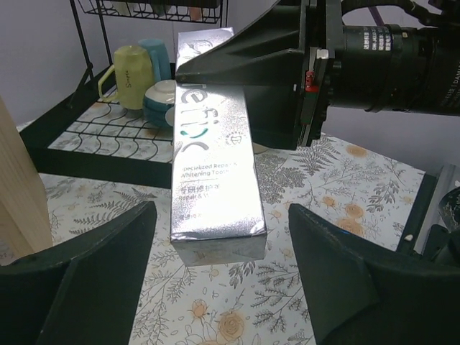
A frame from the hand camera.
To grasp the silver toothpaste box, the gripper must open about 4.1 centimetres.
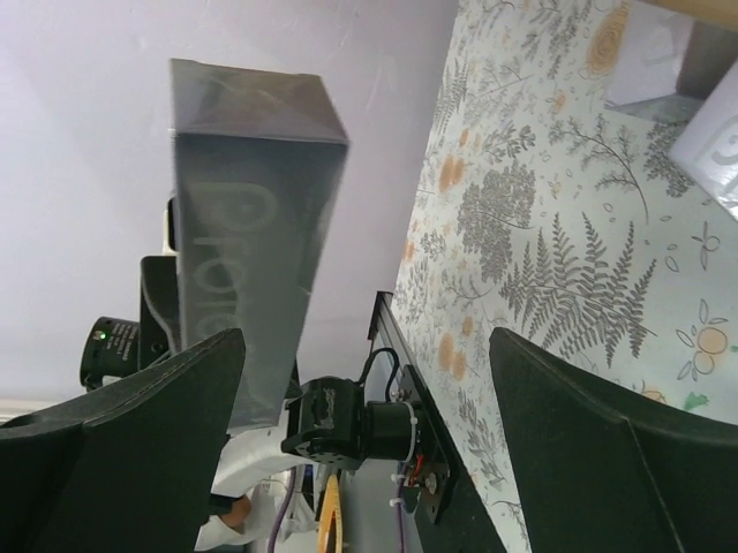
To grasp the box at column 260, row 137, the gripper must open about 3.9 centimetres.
